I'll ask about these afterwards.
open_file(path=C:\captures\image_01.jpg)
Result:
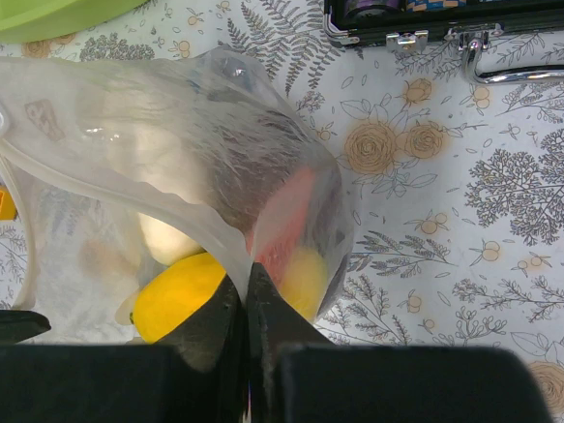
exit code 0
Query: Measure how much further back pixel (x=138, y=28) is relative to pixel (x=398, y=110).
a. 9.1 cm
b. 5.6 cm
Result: b
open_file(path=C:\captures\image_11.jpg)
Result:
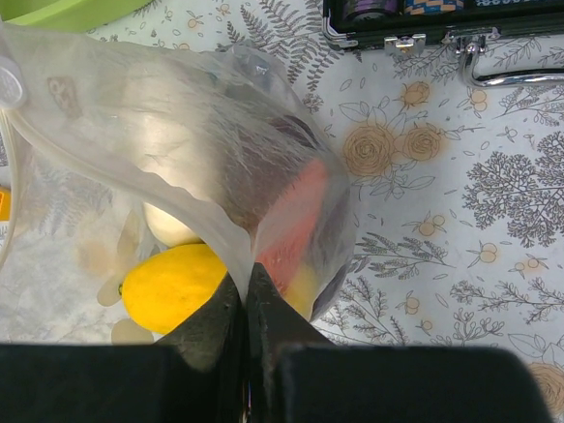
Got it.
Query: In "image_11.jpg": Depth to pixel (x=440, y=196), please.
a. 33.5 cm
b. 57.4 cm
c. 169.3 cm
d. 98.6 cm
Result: a
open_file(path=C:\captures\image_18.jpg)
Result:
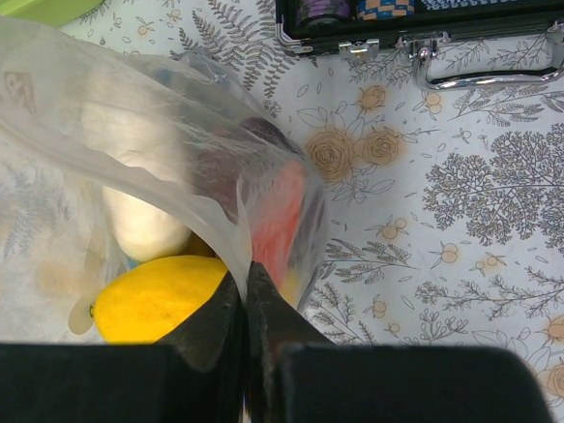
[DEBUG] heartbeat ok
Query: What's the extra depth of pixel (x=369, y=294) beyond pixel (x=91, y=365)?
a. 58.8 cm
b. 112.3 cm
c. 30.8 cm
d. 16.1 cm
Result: c
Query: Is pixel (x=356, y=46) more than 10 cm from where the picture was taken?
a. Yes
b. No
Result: a
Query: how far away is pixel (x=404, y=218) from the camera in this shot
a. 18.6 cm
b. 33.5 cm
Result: b
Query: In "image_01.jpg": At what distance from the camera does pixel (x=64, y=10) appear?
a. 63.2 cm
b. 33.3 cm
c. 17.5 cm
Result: b
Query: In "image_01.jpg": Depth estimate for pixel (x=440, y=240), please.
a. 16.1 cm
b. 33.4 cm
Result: b
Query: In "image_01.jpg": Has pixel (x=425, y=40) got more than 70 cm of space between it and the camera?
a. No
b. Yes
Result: a
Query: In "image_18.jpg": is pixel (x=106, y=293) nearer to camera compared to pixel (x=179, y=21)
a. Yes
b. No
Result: a
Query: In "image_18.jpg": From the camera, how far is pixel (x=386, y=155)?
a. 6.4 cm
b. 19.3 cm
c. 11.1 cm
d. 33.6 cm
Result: d
